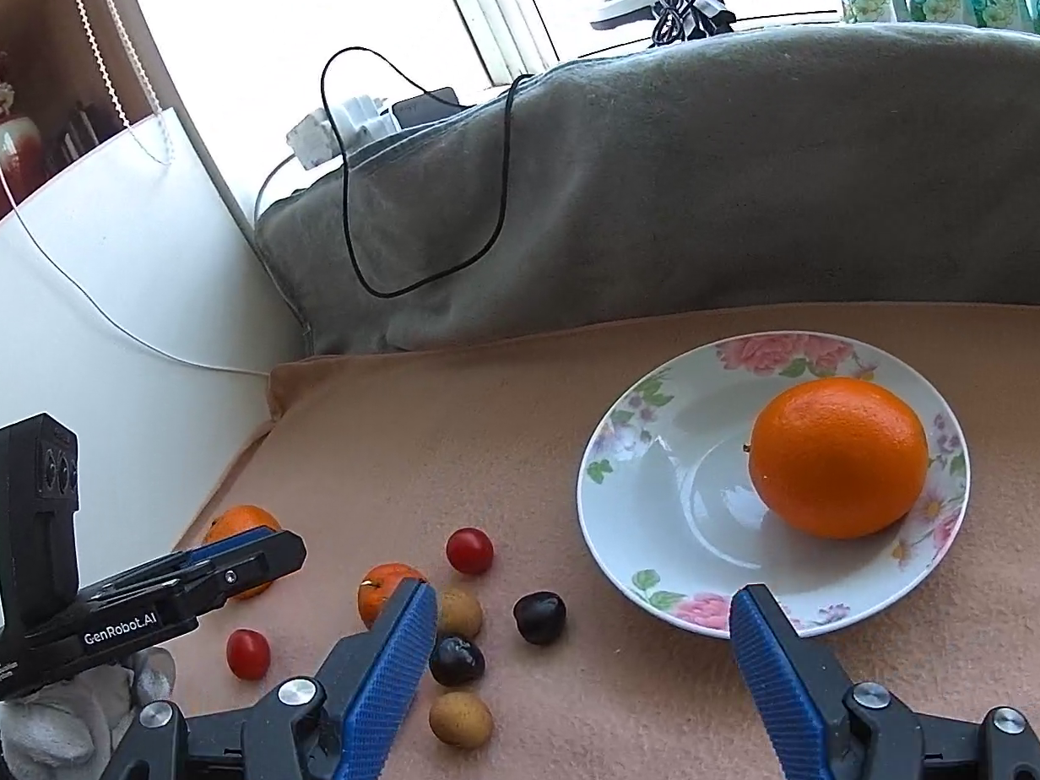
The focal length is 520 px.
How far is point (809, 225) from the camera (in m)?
0.26
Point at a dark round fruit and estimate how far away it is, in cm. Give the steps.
Pixel: (539, 614)
Edges: (533, 592), (550, 642)
Size in pixels = √((550 - 533)² + (642 - 592)²) = 53 px
Physical size ≈ 2.3 cm
Depth = focal length × physical size / size in pixels = 520 × 2.3 / 53 = 22.6 cm
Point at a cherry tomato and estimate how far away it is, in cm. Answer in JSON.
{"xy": [469, 549], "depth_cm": 25.9}
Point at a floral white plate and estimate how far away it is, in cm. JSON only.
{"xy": [675, 526], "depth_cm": 23.4}
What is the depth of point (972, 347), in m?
0.24
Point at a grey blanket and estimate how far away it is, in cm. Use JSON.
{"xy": [807, 160], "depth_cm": 23.3}
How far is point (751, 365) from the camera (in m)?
0.27
